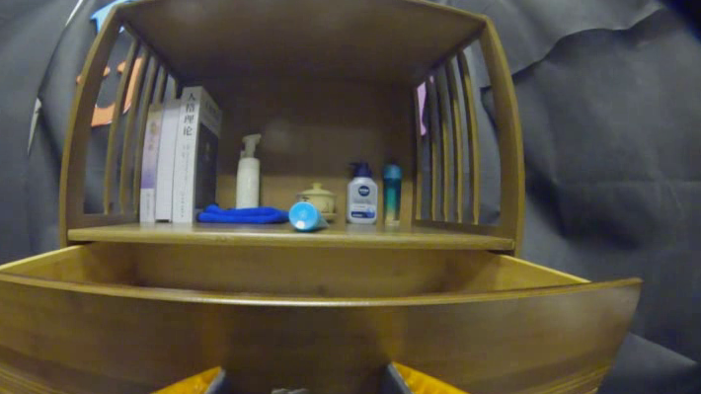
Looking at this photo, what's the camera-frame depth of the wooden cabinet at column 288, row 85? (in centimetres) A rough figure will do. 66 cm
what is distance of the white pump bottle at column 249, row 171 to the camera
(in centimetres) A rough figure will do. 59 cm
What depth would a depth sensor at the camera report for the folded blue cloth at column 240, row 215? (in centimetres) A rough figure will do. 49 cm
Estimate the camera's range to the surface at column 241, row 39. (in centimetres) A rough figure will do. 47 cm
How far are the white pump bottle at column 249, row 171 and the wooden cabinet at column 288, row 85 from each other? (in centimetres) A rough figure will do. 25 cm
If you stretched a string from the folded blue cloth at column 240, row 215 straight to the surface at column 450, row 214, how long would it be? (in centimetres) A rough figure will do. 35 cm
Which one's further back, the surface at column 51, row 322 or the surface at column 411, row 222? the surface at column 411, row 222
